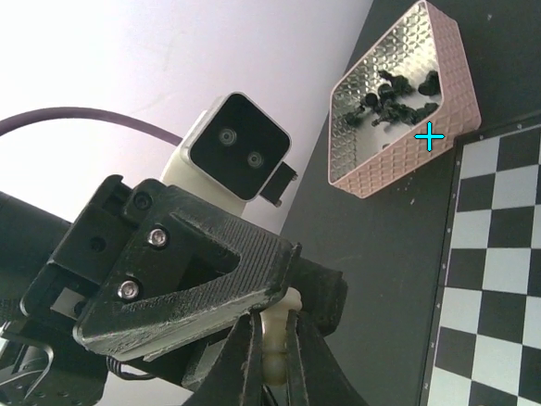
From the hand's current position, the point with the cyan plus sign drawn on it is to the right.
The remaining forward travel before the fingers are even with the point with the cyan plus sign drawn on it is 273 millimetres.
